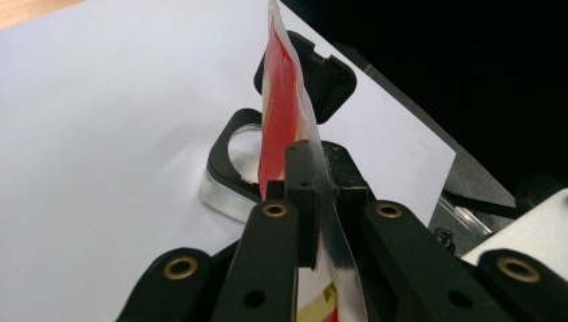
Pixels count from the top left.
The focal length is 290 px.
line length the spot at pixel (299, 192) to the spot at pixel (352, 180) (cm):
1.8
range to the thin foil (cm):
8.1
